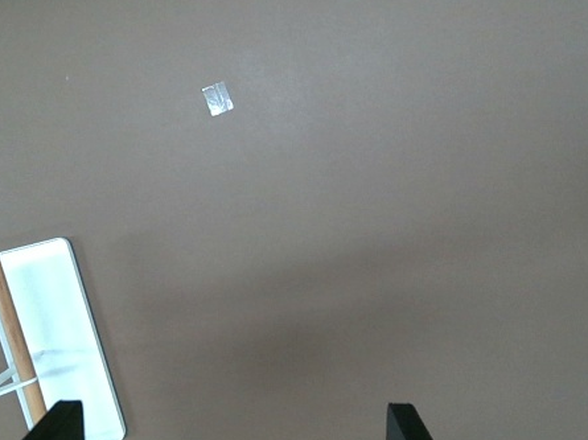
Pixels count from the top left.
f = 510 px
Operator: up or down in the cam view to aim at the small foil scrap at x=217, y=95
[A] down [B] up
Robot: [B]
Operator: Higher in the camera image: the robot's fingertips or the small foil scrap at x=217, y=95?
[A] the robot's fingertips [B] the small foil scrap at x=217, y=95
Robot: [B]
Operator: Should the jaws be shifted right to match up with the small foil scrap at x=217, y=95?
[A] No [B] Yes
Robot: [A]
